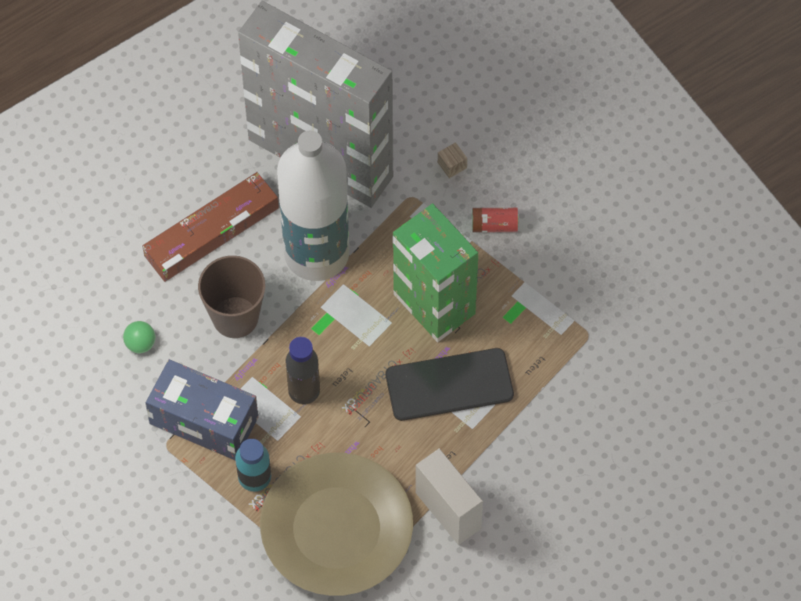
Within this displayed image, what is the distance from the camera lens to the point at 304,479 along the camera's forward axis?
3.935 metres

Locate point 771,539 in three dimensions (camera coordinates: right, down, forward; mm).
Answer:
(477, 307, 3912)

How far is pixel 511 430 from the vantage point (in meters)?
3.978

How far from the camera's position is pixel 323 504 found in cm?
392.9

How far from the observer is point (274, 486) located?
154.45 inches

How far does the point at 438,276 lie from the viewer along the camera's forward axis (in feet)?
12.686

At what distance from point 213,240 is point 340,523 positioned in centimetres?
43.1

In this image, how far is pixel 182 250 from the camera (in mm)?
4054

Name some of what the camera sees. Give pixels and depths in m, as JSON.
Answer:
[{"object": "phone", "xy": [449, 384], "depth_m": 3.997}]

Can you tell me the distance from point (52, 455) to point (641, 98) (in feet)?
3.111

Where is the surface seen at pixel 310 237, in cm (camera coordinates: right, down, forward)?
(-11.7, -8.2, 395.4)

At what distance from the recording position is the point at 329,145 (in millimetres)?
3883

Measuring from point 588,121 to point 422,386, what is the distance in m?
0.463

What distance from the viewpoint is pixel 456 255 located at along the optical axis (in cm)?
387.9

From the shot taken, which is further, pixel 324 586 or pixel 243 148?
pixel 243 148

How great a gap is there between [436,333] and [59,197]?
55.4cm
